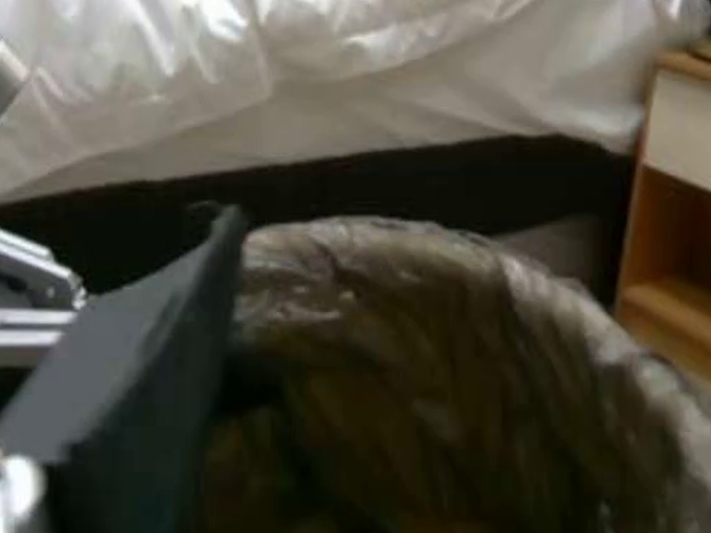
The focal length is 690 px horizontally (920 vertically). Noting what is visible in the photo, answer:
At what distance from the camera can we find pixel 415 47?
904mm

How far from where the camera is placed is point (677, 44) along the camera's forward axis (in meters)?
1.28

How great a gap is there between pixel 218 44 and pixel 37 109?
0.18 metres

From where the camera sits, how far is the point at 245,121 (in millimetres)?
840

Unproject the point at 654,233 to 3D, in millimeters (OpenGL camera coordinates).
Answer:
(620, 52, -1374)

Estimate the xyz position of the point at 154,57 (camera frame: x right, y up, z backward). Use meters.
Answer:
(-0.203, 0.160, -0.744)

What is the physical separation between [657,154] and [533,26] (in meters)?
0.34

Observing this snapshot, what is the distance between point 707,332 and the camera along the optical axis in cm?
122.6

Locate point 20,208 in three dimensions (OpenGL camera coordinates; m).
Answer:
(-0.353, 0.046, -0.789)

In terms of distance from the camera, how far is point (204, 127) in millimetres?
819

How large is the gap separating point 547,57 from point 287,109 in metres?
0.49

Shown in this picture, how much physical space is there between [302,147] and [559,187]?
0.58 m

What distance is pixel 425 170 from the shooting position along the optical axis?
1.08 meters

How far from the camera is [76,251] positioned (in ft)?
2.74

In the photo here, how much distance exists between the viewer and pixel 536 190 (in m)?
1.23

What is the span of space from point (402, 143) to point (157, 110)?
14.38 inches

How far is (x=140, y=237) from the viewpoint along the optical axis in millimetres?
870

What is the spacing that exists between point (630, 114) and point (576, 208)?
0.553ft
